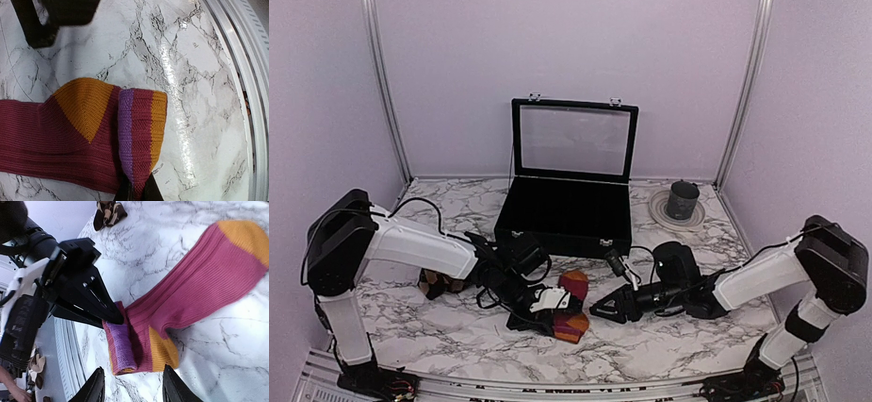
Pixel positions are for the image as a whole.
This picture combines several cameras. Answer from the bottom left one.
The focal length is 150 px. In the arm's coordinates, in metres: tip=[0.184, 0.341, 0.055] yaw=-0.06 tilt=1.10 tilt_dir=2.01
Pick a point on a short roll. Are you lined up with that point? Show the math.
Short roll: at (124, 347)
Spot straight below the gripper: (166, 370)
Error right in the image ~ -0.036 m
Error up in the image ~ 0.025 m
Image right, in the arm's axes = (cos(yaw), sin(yaw)) = (cos(-0.06), sin(-0.06)) = (0.998, -0.060)
Image up, in the arm's axes = (-sin(yaw), cos(yaw)) = (0.060, 0.998)
Move = error right * image right + error up * image up = -0.036 * (0.998, -0.060) + 0.025 * (0.060, 0.998) = (-0.034, 0.027) m
Goal = tip + move = (0.184, 0.341) + (-0.034, 0.027) = (0.150, 0.368) m
Distance to move = sqrt((-0.034)**2 + 0.027**2) = 0.043 m
Lined up (within 0.02 m)? 0.043 >= 0.02, so no
